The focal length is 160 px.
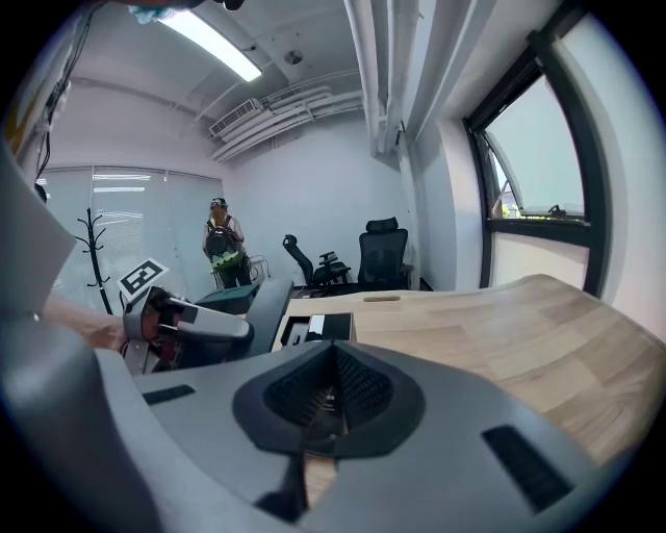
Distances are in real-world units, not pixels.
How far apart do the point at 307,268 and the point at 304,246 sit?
55.2 cm

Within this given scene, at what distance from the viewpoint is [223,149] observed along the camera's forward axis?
76.91 inches

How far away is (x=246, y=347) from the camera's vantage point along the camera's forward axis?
143 mm

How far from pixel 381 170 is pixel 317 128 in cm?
121.5

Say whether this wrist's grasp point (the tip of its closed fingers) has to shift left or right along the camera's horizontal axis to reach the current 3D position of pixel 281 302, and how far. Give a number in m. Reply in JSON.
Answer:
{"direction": "left", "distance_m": 0.058}

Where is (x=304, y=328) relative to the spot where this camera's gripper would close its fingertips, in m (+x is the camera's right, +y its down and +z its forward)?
(-0.038, 0.049, 0.128)

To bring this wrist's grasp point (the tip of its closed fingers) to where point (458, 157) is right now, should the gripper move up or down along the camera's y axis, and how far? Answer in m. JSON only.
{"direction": "up", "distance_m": 0.860}

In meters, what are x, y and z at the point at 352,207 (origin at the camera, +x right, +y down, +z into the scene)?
(0.279, -0.806, 2.172)

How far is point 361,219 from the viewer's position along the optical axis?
2.179m

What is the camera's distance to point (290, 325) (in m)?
0.248

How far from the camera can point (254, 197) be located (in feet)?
8.206

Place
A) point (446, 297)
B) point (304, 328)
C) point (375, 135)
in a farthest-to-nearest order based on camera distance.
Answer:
point (375, 135)
point (446, 297)
point (304, 328)

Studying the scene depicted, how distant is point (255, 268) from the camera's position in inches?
83.17

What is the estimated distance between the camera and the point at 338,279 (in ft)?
7.452

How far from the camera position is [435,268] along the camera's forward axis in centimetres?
156.1

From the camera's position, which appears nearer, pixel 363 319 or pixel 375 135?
pixel 363 319

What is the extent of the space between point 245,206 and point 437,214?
9.755 feet

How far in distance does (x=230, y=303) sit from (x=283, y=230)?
2.178 metres

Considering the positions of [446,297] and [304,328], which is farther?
[446,297]

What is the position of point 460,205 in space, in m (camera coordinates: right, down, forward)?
(0.962, -0.439, 0.954)

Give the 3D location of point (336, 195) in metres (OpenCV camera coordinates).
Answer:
(0.056, -1.001, 2.183)

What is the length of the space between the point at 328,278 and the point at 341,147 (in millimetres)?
1905

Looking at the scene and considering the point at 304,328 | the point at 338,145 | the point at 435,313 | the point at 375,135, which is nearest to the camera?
the point at 304,328

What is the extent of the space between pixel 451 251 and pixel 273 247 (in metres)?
2.523

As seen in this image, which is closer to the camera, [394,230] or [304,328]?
[304,328]

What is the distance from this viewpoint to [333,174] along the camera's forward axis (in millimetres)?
2121

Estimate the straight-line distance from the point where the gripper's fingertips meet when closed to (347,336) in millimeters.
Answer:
112
